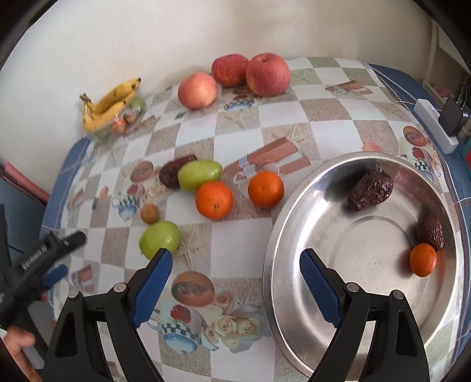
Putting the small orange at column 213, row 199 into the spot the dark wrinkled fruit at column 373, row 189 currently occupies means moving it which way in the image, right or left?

right

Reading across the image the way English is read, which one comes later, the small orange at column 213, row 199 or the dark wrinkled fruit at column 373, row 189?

the dark wrinkled fruit

